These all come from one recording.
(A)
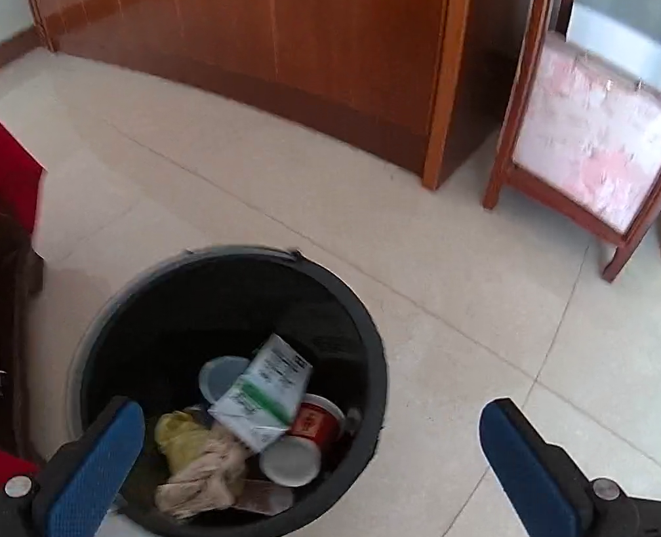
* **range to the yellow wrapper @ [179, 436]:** 374mm
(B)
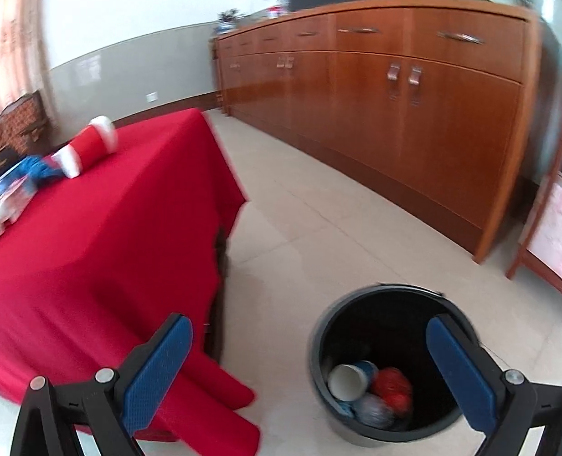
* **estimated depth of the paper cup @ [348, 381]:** 444mm
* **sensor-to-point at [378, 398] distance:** 433mm
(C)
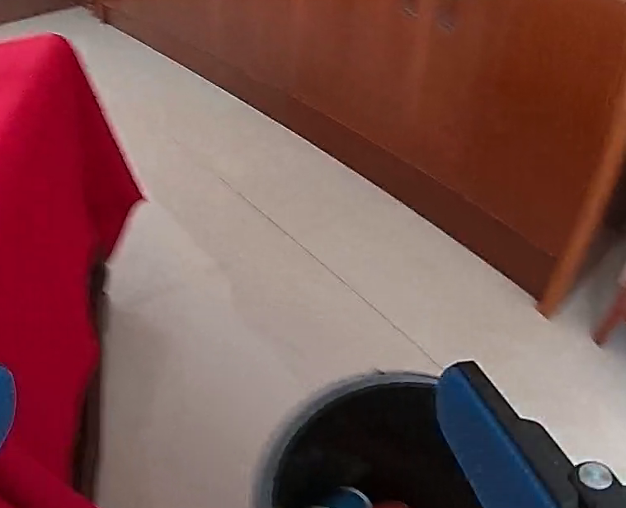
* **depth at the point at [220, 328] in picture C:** 799mm
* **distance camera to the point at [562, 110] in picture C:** 719mm
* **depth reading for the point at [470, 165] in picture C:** 915mm
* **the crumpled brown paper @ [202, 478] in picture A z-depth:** 290mm
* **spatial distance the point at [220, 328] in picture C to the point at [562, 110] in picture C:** 653mm
